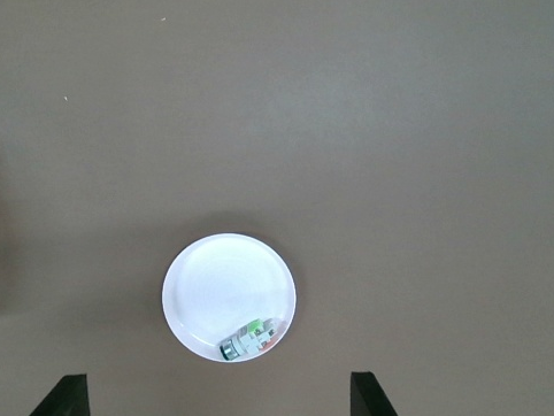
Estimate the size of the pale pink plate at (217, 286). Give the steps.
True span: about 18.3 cm
Opposite edges: (182, 251), (275, 344)
Apparent span = sqrt((275 - 182)^2 + (344 - 251)^2) = 132 px
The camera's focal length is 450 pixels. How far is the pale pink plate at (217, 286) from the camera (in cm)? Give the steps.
Depth = focal length * true span / apparent span = 450 * 18.3 / 132 = 62.4 cm
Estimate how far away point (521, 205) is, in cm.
60.6
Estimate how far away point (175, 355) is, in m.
0.642
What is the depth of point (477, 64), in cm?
58.0
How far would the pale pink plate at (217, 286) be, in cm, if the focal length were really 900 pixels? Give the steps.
Depth = focal length * true span / apparent span = 900 * 18.3 / 132 = 124.8 cm
